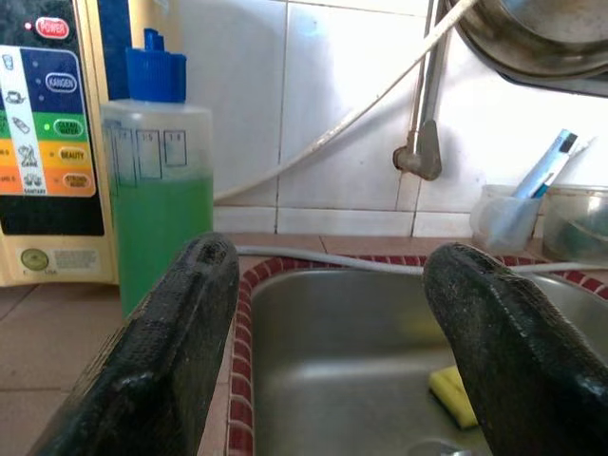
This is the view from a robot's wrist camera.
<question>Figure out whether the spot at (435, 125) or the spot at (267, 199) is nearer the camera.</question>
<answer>the spot at (435, 125)</answer>
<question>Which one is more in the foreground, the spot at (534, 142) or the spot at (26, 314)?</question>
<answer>the spot at (26, 314)</answer>
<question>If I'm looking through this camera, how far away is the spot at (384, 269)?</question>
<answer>approx. 0.444 metres</answer>
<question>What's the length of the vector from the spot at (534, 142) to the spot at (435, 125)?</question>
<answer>approx. 0.197 metres</answer>
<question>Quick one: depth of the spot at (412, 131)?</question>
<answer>approx. 0.455 metres</answer>
